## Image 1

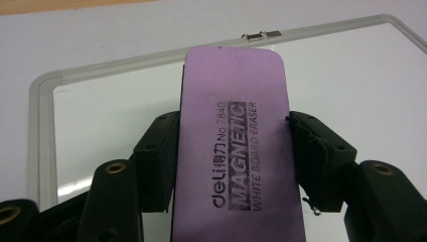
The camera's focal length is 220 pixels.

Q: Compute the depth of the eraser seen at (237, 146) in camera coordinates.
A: It's 8.5 cm away.
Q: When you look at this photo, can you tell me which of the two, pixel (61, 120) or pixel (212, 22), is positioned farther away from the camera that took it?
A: Farther: pixel (212, 22)
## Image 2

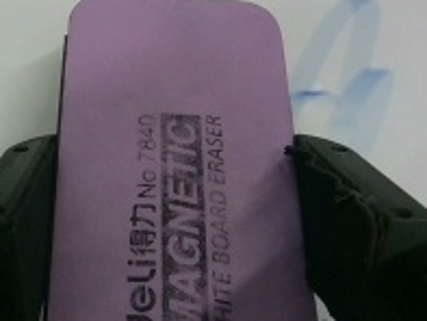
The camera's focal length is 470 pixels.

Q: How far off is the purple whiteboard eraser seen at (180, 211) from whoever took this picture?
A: Somewhere near 8.6 cm.
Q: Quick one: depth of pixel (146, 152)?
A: Its depth is about 8.9 cm.
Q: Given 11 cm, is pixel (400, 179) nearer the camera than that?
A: no
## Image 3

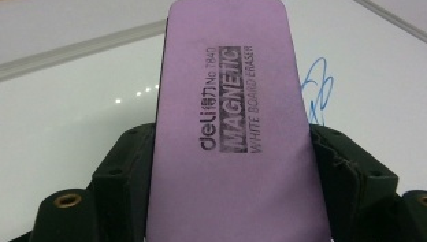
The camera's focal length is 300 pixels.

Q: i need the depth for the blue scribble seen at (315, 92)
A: Depth: 24.9 cm.
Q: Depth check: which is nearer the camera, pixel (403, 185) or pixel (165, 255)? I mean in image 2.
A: That would be pixel (165, 255).
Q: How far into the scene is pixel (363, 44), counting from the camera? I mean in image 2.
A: Looks like 15.4 cm.
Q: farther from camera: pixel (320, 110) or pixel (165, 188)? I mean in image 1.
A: I'd go with pixel (320, 110).
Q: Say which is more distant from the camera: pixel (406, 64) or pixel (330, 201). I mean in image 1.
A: Pixel (406, 64) is further away.
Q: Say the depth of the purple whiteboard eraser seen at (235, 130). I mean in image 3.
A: I'd estimate 8.8 cm.
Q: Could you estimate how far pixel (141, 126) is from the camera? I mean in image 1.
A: Around 18.4 cm.
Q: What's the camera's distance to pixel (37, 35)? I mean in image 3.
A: Around 25.0 cm.
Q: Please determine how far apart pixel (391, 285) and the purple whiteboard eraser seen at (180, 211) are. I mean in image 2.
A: Best guess: 3.5 cm.
